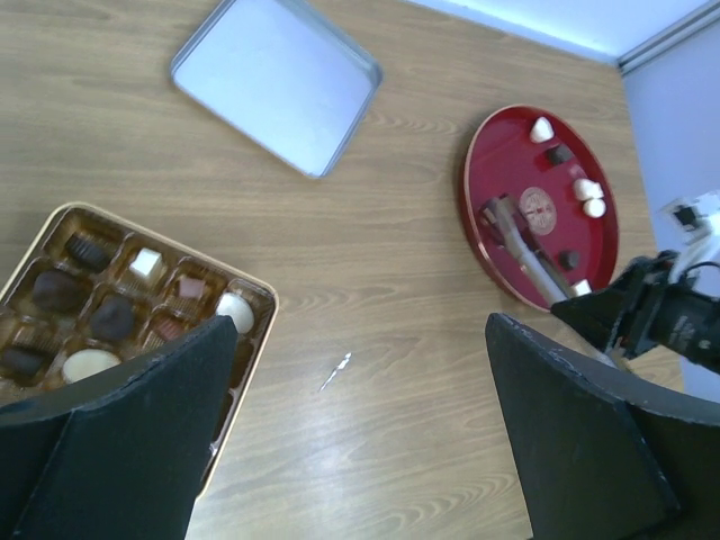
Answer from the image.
(1) Starting at the chocolate located at 114,320 and applying the offset to the white sweet located at 231,304 twice, on which side of the white sweet located at 231,304 do you land, right or left?
Solution: right
(2) If I nudge the white sweet located at 231,304 horizontally to decrease its separation from the gripper, does it move right or left?
Solution: right
(3) Should a rope on the chocolate located at 114,320 be pulled leftwards to centre it in the frame?
Solution: no
